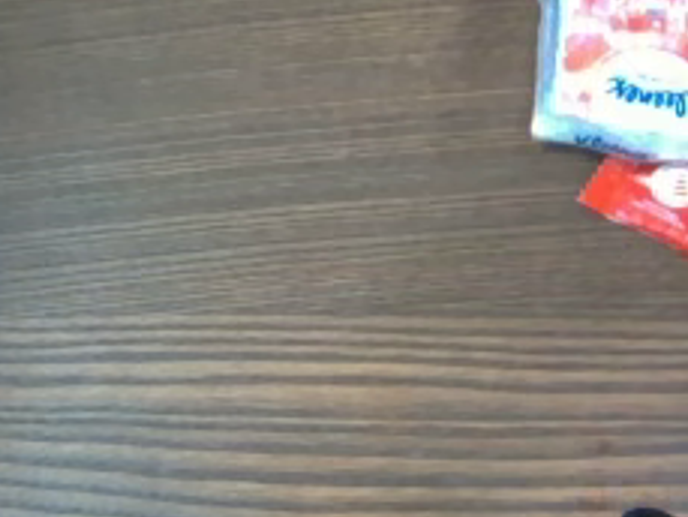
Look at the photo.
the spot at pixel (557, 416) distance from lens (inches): 13.1
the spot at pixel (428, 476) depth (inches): 13.0
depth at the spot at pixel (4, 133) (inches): 13.0
